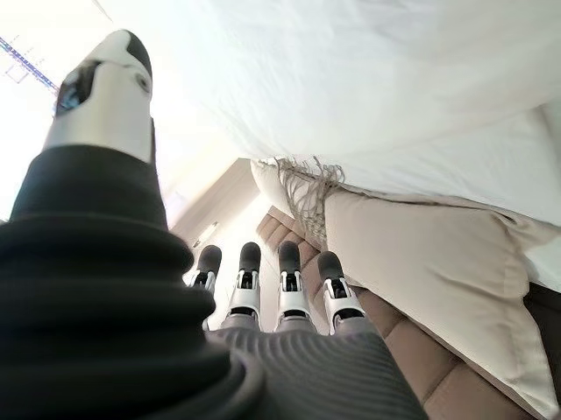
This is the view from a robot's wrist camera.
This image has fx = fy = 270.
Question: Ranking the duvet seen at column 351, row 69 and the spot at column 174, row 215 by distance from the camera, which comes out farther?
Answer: spot at column 174, row 215

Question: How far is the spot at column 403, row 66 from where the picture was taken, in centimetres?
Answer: 38.9

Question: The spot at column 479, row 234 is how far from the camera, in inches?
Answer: 20.1

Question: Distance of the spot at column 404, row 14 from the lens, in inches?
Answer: 13.2

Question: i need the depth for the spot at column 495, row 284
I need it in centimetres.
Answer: 52.7

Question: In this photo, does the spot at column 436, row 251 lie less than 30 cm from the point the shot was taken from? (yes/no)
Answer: No.

